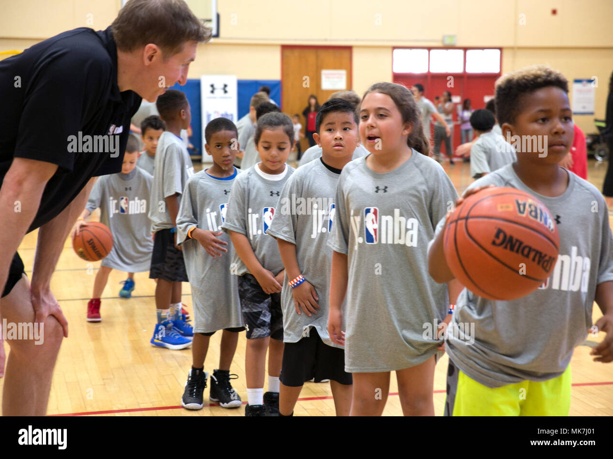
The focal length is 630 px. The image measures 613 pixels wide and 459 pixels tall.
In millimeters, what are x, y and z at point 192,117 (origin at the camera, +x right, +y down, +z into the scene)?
(-3174, -3114, 17611)

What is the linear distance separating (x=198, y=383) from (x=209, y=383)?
0.28 meters

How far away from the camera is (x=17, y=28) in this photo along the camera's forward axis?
16065 mm

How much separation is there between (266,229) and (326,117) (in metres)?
0.69

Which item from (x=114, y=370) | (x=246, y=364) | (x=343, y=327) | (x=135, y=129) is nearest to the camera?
(x=343, y=327)

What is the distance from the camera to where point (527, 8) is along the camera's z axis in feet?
60.2

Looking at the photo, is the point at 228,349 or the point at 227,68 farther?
the point at 227,68

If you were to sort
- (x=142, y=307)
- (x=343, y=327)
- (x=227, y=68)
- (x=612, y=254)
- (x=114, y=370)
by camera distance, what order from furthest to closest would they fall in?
(x=227, y=68) → (x=142, y=307) → (x=114, y=370) → (x=343, y=327) → (x=612, y=254)

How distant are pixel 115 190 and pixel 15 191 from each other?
390 cm

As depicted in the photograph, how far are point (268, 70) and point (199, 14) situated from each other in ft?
9.48

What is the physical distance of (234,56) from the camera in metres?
17.5

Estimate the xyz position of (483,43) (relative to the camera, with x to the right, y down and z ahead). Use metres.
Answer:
(5.15, -5.41, 18.47)

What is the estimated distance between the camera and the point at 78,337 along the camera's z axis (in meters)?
4.74

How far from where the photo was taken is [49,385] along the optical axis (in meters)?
2.22

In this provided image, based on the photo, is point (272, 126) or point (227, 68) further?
point (227, 68)

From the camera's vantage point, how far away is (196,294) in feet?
11.9

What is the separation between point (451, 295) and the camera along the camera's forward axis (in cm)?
236

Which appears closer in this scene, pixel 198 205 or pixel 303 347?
pixel 303 347

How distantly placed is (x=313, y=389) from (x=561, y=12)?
17978mm

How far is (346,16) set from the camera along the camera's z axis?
17734mm

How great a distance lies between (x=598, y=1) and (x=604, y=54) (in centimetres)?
154

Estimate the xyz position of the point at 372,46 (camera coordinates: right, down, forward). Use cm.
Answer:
(190, -525, 1816)

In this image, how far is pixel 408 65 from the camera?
18.6 m
